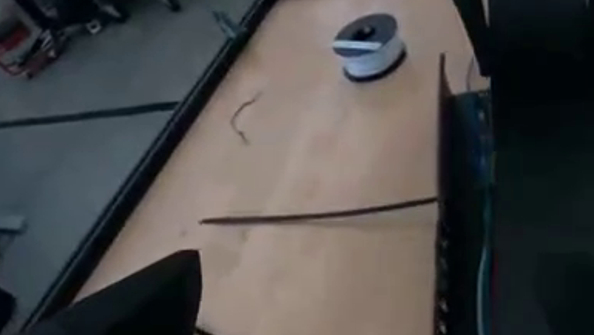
distance from camera to the spot at (x=20, y=241)? In centimeters, please. Answer in JSON. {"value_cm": 232.7}
Tell me how far into the scene the spot at (x=156, y=300) sits, measured from the camera. In centimeters, please. Answer in JSON. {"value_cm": 8.3}
If I drew a straight line from the spot at (x=392, y=33) to the spot at (x=448, y=176), how long would it be? In centimeters, please. Answer in JSON. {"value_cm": 19.8}
What distance separates the spot at (x=94, y=240) from the camera? In centimeters, please. Answer in JSON. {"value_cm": 49.7}
Checking: how far is the spot at (x=448, y=176) from my camera right now? In centimeters, please. Answer in JSON. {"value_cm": 32.9}
In the actual world, the spot at (x=20, y=241) is how far from the spot at (x=94, y=240)? In centimeters, please. Answer in JSON. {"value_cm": 212.9}
Tell me which of the spot at (x=442, y=216) and the spot at (x=522, y=102) is more distant from the lens. Answer in JSON. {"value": "spot at (x=442, y=216)"}
In the actual world, the spot at (x=156, y=300) is how far from the spot at (x=442, y=216)? In centimeters, please. Answer in JSON. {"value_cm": 23.7}
